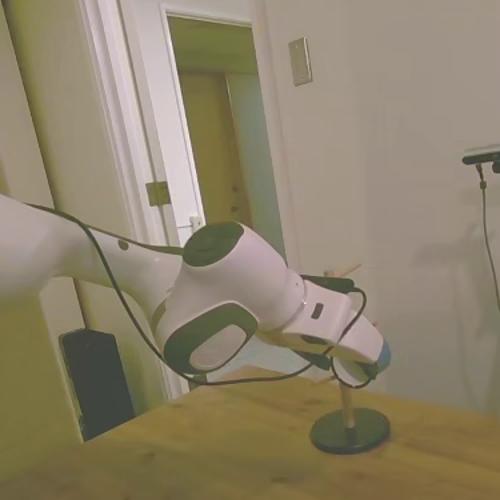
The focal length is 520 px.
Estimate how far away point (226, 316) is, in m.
0.563
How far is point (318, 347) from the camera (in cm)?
70.6
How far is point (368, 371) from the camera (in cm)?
74.8
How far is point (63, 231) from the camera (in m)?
0.504
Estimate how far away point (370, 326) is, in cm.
65.4
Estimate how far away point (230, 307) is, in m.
0.566
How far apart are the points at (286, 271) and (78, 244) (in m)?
0.221
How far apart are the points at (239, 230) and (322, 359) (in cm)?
31.6
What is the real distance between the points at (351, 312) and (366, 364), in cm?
11.7
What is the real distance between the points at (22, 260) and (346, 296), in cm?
34.1
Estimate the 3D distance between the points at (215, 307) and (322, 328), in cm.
13.0
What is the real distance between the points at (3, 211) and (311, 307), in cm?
33.0
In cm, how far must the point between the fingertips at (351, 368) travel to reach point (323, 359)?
4.6
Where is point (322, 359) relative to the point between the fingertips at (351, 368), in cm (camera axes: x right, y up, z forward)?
-4.5, 1.4, 0.4
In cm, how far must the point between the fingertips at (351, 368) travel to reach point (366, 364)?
8.0
